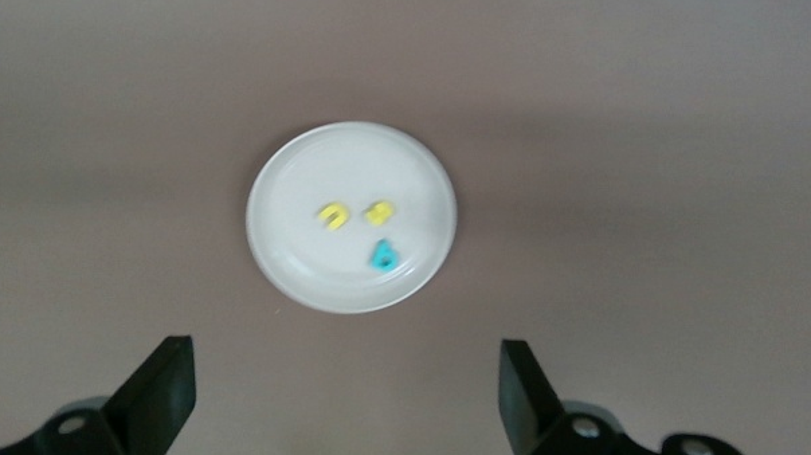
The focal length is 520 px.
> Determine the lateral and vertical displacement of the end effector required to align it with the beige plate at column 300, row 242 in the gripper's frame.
left: 0.073 metres, then down: 0.063 metres
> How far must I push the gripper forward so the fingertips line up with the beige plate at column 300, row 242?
~0.357 metres
